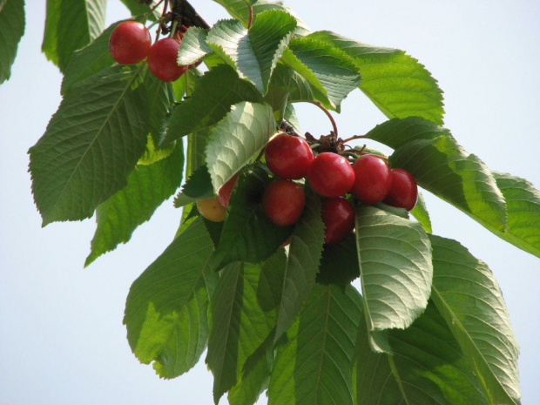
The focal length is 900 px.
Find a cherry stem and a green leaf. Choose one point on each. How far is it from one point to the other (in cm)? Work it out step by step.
Cherry stem: pixel (325, 111), depth ≈ 42.8 cm
Green leaf: pixel (172, 304), depth ≈ 46.4 cm
Offset across the image ≈ 12.2 cm
Depth offset = 46.4 − 42.8 = 3.6 cm
Straight-line distance = √(offset across the image² + depth offset²) = √(12.2² + 3.6²) = 12.7 cm
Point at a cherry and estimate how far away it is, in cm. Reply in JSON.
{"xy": [371, 178], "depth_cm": 38.0}
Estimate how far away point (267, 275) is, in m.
0.429
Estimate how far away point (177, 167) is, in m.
0.531
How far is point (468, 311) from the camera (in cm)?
37.7
